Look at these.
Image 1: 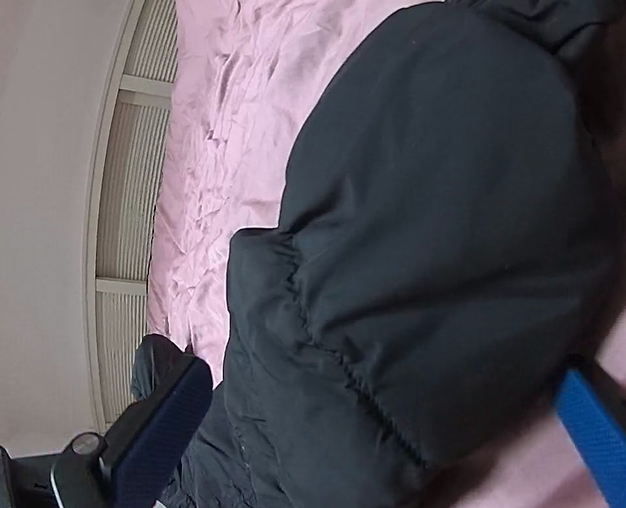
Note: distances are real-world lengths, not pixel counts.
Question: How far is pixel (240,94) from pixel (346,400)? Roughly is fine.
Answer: 447 millimetres

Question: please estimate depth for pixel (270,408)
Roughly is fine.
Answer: 141 millimetres

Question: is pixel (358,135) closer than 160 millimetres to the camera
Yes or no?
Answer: yes

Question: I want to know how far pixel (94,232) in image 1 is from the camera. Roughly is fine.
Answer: 1330 millimetres

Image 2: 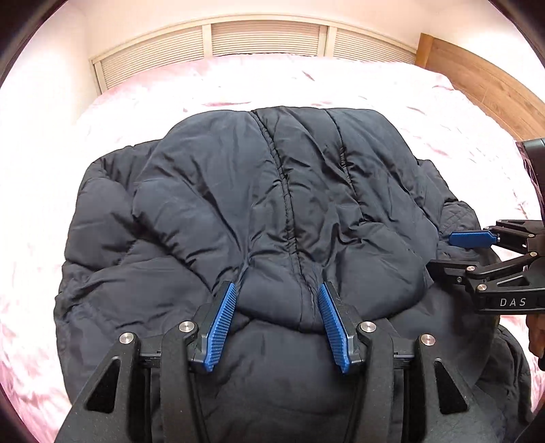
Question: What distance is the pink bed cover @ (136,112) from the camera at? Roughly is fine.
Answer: 428 millimetres

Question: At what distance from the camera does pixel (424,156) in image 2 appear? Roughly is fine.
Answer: 379 millimetres

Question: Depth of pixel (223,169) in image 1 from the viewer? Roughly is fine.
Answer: 510 millimetres

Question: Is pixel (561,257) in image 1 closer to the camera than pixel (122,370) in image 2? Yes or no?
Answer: no

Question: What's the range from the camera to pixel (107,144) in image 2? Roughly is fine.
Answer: 334 millimetres

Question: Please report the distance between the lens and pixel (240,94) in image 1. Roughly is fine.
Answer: 476 millimetres

